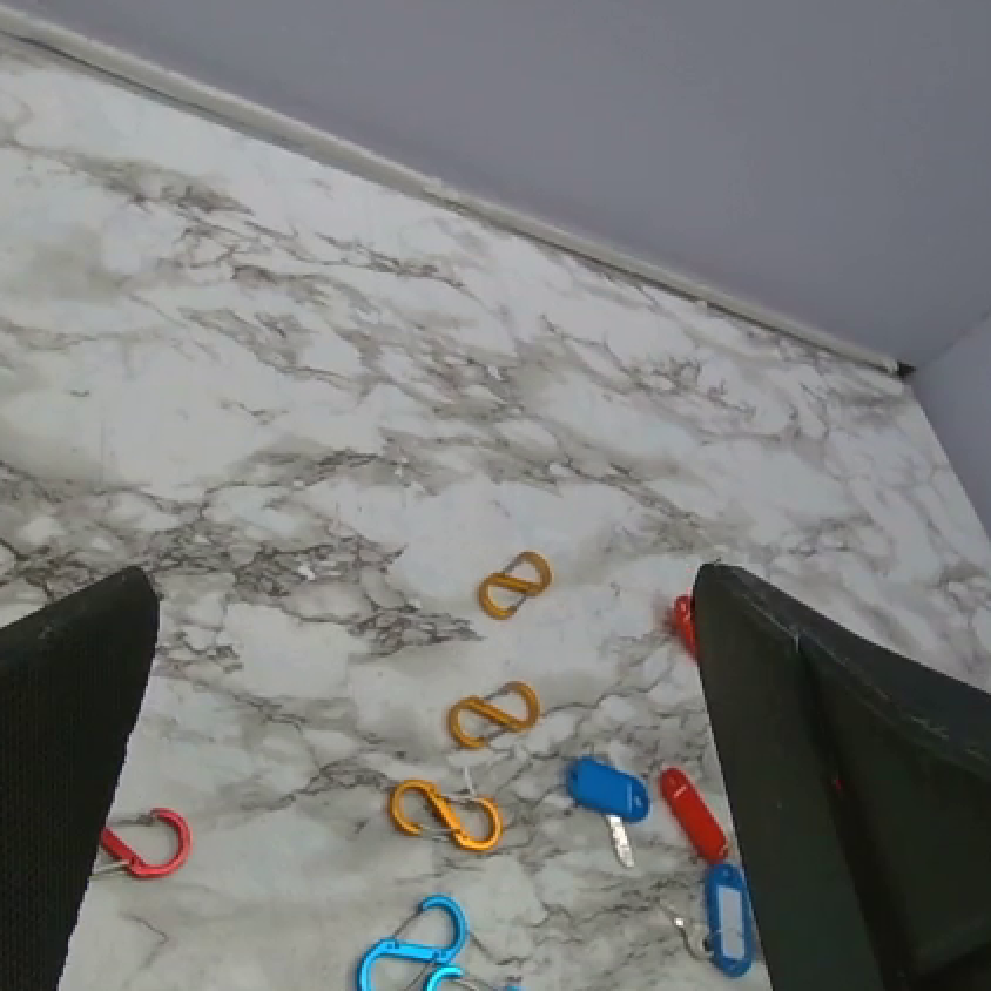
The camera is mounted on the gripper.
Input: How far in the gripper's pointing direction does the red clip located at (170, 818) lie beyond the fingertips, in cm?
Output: 3.3 cm
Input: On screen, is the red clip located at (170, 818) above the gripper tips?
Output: no
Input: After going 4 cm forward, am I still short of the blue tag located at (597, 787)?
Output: yes
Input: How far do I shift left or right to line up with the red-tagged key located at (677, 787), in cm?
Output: 11.0 cm right
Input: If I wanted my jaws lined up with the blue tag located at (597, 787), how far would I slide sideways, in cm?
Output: 6.7 cm right
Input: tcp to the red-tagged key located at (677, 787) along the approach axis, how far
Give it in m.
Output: 0.088 m
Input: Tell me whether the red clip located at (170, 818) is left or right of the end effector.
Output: left
